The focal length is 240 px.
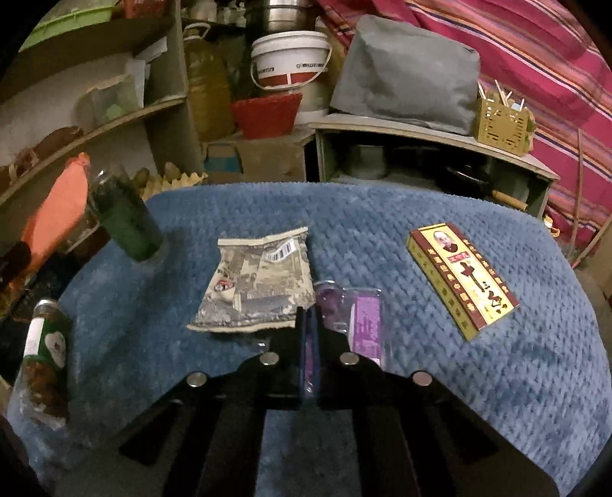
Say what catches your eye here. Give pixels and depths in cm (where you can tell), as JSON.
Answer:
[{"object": "green-labelled bottle", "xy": [46, 344]}, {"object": "grey printed pouch", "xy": [256, 287], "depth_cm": 17.8}, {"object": "clear purple packet", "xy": [361, 317]}, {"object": "dark green jar", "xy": [128, 222], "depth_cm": 19.5}, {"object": "tabletop", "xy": [382, 214], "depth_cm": 26.1}]

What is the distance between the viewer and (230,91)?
2.302 ft

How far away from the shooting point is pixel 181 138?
59.3 cm

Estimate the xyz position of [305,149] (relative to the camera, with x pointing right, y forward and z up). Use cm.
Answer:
(-0.5, 57.4, 26.4)

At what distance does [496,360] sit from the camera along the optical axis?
0.121 m

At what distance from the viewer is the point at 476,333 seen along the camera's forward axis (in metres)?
0.132

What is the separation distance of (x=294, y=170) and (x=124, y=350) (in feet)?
1.690

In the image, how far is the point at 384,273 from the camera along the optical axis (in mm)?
204

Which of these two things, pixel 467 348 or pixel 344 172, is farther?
pixel 344 172

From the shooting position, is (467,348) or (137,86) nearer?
(467,348)

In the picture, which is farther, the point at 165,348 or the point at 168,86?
the point at 168,86

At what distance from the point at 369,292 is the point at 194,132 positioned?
2.212ft

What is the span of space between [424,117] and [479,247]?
1.710 ft

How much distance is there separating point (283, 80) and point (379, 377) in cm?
86.2

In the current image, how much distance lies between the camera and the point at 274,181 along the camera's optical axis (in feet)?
1.951

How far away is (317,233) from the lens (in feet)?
0.814

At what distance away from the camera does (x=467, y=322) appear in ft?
0.464

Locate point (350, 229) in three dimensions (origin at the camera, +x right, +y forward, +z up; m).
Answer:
(0.046, 0.248, 0.024)
